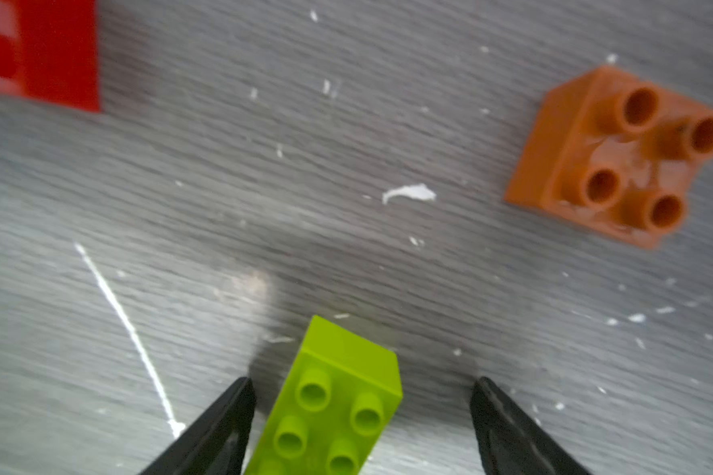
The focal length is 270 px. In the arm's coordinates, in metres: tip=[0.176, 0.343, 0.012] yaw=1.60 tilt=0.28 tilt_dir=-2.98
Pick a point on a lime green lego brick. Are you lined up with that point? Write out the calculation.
Lime green lego brick: pixel (333, 410)
Where the gripper would land: (369, 389)
Error right in the image ≈ -0.009 m
Error up in the image ≈ 0.008 m, ignoring height (the point only appears below the landing spot because of the viewpoint)
Image right, in the arm's axes = (cos(yaw), sin(yaw)) = (cos(1.60), sin(1.60)) = (-0.029, 1.000)
Image up, in the arm's axes = (-sin(yaw), cos(yaw)) = (-1.000, -0.029)
Move = error right × image right + error up × image up = -0.009 × (-0.029, 1.000) + 0.008 × (-1.000, -0.029) = (-0.008, -0.009) m
Goal = tip + move = (0.176, 0.343) + (-0.008, -0.009) = (0.168, 0.334) m
Distance to move = √((-0.008)² + (-0.009)²) = 0.012 m
Lined up (within 0.02 m)? 0.012 < 0.02, so yes
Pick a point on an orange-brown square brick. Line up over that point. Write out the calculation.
Orange-brown square brick: pixel (614, 159)
Where the gripper would land: (369, 389)
Error right in the image ≈ 0.056 m
Error up in the image ≈ 0.071 m
Image right, in the arm's axes = (cos(yaw), sin(yaw)) = (cos(1.60), sin(1.60)) = (-0.029, 1.000)
Image up, in the arm's axes = (-sin(yaw), cos(yaw)) = (-1.000, -0.029)
Move = error right × image right + error up × image up = 0.056 × (-0.029, 1.000) + 0.071 × (-1.000, -0.029) = (-0.073, 0.054) m
Goal = tip + move = (0.176, 0.343) + (-0.073, 0.054) = (0.103, 0.397) m
Distance to move = √((-0.073)² + 0.054²) = 0.091 m
Already lined up (within 0.02 m)? 0.091 ≥ 0.02, so no
